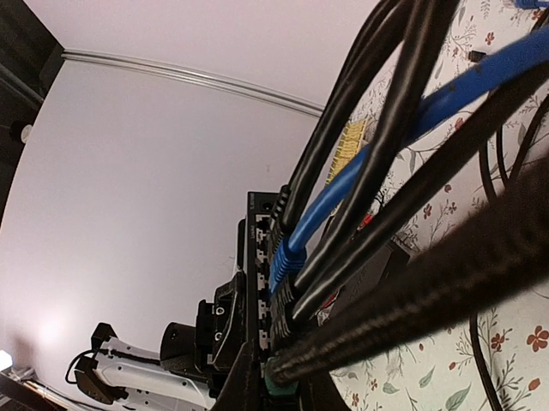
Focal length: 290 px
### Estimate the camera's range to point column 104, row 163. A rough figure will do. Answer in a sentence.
Point column 104, row 163 sits 0.69 m from the camera.

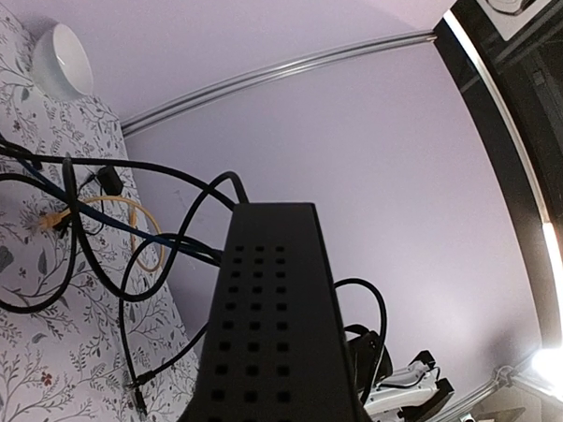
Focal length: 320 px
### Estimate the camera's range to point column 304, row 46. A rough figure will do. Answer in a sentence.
Point column 304, row 46 sits 0.75 m from the camera.

